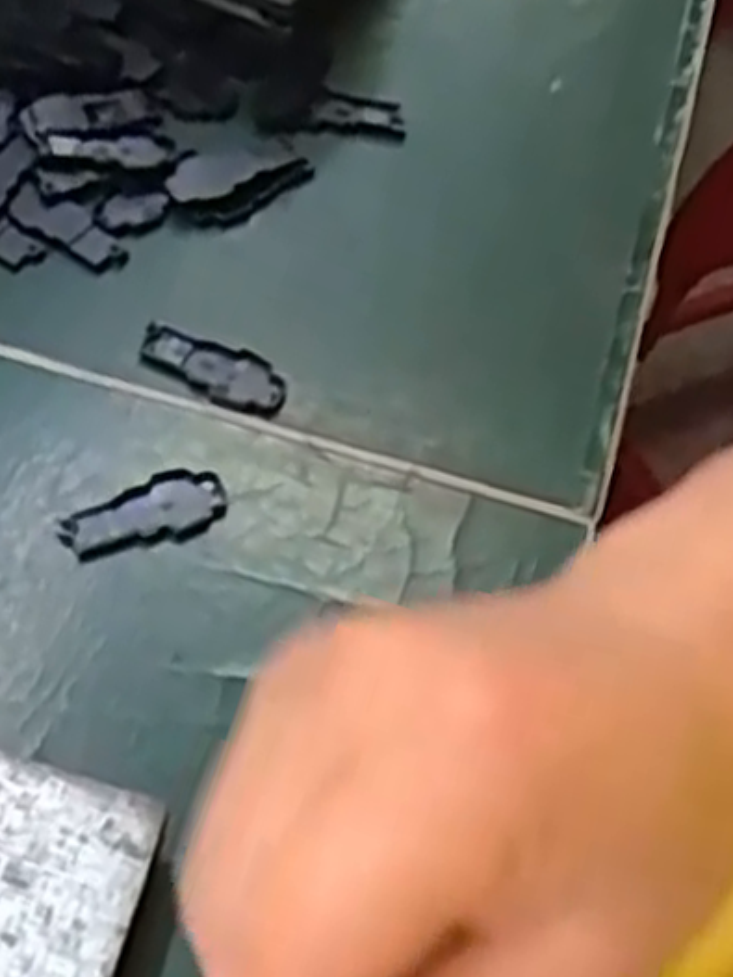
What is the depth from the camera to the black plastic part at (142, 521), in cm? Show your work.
Opposite edges: (67, 548), (223, 483)
Real size parallel to the image plane ≈ 4.0 cm
Size in the image = √((223 − 67)² + (548 − 483)²) = 169 px
Focal length ≈ 1380 px
Depth = focal length × real size / size in the image = 1380 × 4.0 / 169 = 32.7 cm
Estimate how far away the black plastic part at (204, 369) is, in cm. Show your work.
Opposite edges: (140, 349), (287, 394)
Real size parallel to the image plane ≈ 3.9 cm
Size in the image = √((287 − 140)² + (394 − 349)²) = 154 px
Depth = focal length × real size / size in the image = 1380 × 3.9 / 154 = 34.9 cm
